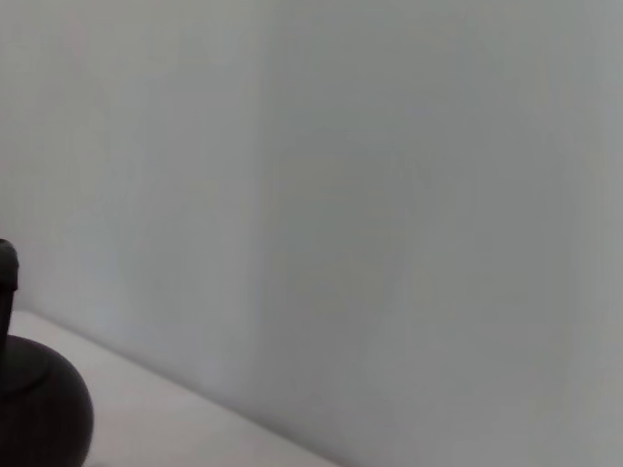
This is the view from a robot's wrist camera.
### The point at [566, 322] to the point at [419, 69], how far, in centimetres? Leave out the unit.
16.9

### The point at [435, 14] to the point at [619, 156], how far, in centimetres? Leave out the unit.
13.3

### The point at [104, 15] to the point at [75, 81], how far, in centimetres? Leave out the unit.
8.5

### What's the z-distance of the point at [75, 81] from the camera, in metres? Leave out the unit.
0.682

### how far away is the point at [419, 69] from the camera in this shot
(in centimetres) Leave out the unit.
41.2

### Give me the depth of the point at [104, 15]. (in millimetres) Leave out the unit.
630

